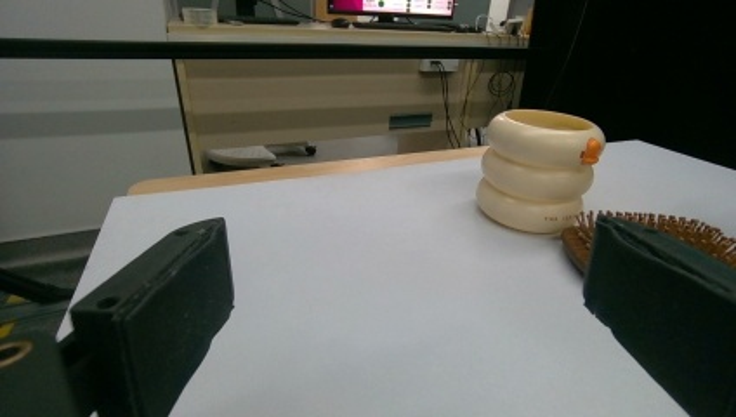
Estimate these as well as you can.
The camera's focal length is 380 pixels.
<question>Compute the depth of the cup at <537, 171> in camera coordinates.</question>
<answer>approx. 32.7 cm</answer>
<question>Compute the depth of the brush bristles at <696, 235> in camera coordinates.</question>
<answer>approx. 31.1 cm</answer>
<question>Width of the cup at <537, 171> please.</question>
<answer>approx. 9.8 cm</answer>
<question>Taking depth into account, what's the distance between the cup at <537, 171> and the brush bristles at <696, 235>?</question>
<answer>approx. 13.9 cm</answer>
